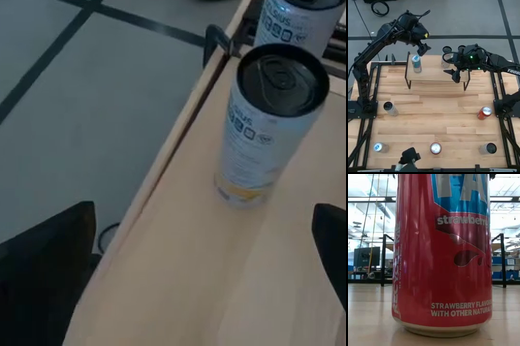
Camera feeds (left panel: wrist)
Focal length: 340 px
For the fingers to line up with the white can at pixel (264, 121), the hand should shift four centimetres right.
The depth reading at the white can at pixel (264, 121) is nineteen centimetres.
